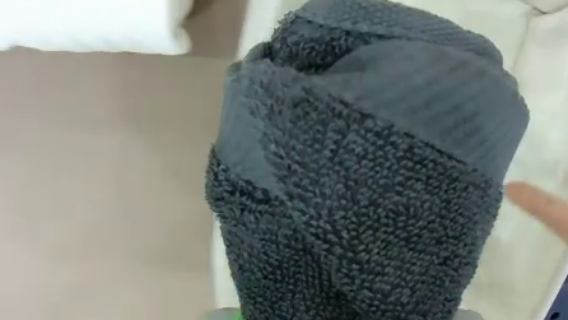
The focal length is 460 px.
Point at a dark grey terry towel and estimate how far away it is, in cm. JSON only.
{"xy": [375, 120], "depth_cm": 8.0}
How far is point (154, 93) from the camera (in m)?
0.30
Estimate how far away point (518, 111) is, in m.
0.09
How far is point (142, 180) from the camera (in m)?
0.33
